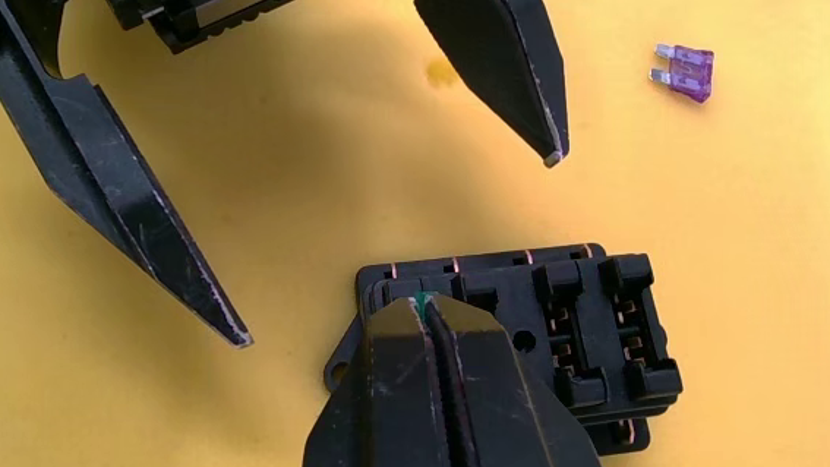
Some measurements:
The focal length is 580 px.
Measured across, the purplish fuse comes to 1.8cm.
